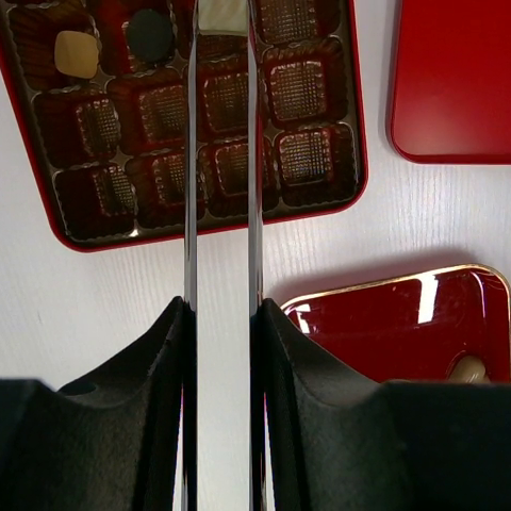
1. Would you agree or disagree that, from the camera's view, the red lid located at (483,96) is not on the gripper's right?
disagree
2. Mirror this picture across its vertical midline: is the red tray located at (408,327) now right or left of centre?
left
